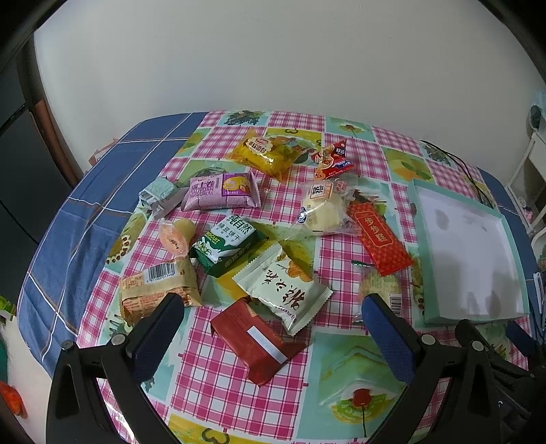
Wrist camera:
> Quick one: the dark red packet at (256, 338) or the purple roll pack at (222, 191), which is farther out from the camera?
The purple roll pack.
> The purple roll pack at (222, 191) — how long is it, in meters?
0.099 meters.
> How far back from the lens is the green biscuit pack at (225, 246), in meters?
0.224 meters.
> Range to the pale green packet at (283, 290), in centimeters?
20.1 centimeters.
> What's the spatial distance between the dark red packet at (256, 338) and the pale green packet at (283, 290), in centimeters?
5.5 centimeters.
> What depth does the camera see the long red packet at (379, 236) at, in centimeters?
23.8 centimeters.
